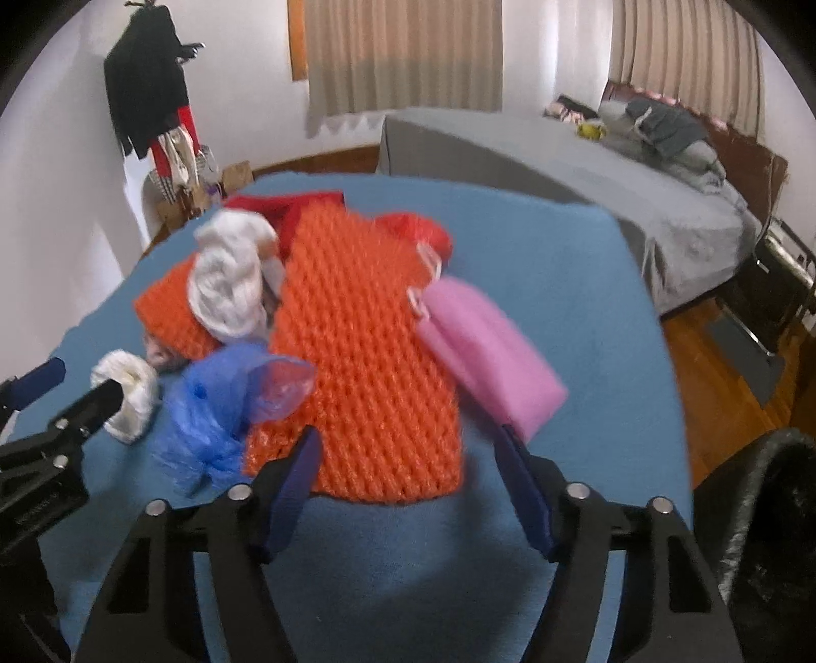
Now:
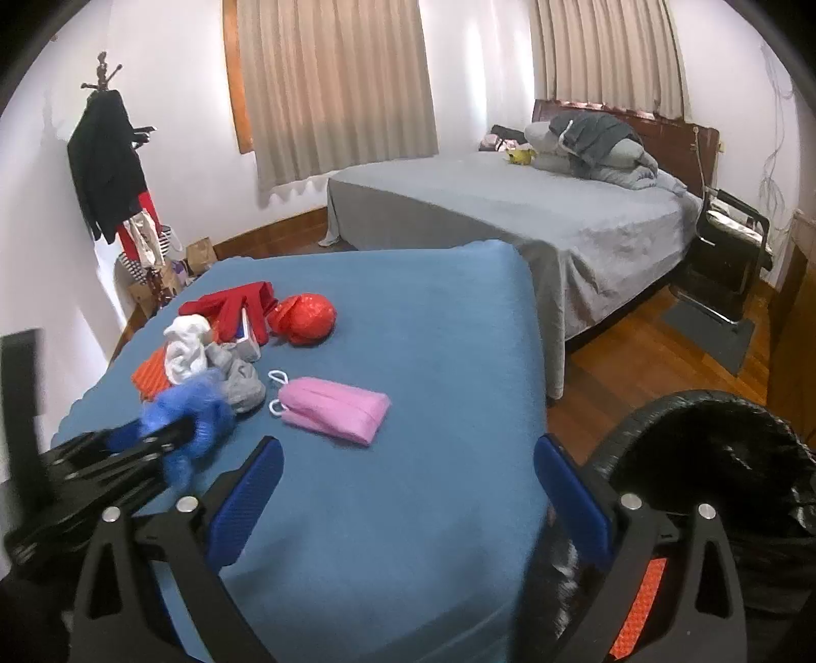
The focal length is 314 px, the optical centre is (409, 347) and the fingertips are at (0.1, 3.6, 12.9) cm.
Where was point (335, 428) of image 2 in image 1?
[496, 397]
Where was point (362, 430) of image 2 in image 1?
[526, 421]
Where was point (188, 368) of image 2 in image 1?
[228, 294]
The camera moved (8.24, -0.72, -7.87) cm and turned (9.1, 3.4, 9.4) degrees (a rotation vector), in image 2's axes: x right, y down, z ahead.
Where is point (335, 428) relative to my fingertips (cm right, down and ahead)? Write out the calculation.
Same point in image 1: (496, 397)
Lens distortion: small
Corrected for the turn = (496, 397) rotated by (-9.1, -3.4, -9.4) degrees = (490, 435)
Shift in x = 490 - 335 = 155 px
Pixels from centre = 490 - 409 = 81 px
Depth = (focal length * move right - pixels from centre * move ahead) / shift = (314 * 8.24 - 81 * (-7.87)) / 155 = (2587.36 - (-637.47)) / 155 = 3224.83 / 155 = 20.8 cm
Right of the camera ~ -5.1 cm
Down from the camera ~ 5.6 cm
Offset = (right, down, depth) - fingertips = (-5.1, 5.6, 20.8) - (0.1, 3.6, 12.9) = (-5.2, 2.0, 7.9) cm
Between the fingers? no
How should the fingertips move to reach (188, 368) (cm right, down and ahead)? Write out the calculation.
Same point in image 1: (228, 294)
Lens distortion: too large to triangulate
Estimated depth ~ 21.3 cm
Right of the camera ~ -18.4 cm
Down from the camera ~ 1.7 cm
Offset = (right, down, depth) - fingertips = (-18.4, 1.7, 21.3) - (0.1, 3.6, 12.9) = (-18.5, -1.9, 8.4) cm
Between the fingers? no
